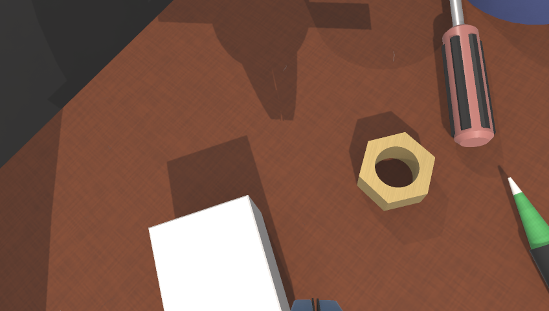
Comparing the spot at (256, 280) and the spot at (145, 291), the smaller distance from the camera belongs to the spot at (256, 280).
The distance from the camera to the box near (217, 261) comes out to 8.1 in.
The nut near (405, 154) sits 9.8 in from the camera.
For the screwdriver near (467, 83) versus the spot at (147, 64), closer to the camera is the screwdriver near (467, 83).
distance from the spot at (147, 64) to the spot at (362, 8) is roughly 6.4 in
